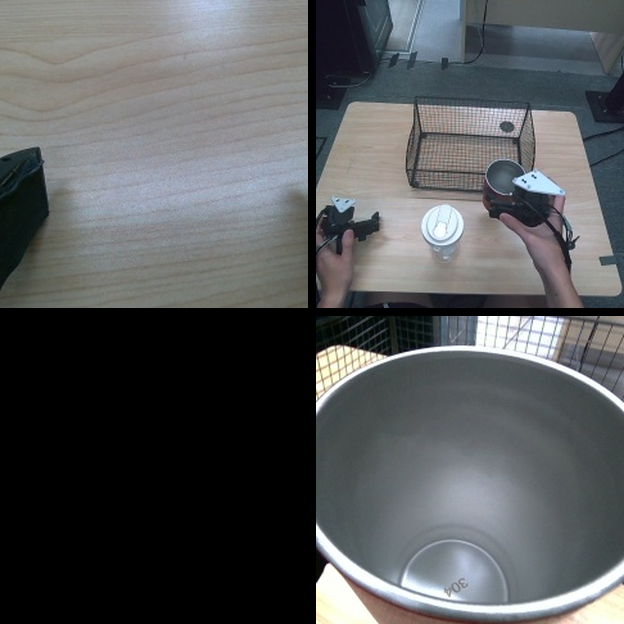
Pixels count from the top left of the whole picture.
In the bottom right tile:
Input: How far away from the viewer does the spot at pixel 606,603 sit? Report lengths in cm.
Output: 26.0 cm
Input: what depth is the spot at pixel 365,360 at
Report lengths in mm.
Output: 567 mm
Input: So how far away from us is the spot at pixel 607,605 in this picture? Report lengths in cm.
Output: 25.8 cm
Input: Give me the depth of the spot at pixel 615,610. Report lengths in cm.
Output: 25.5 cm
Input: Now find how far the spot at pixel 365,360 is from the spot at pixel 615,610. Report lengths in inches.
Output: 23.0 in
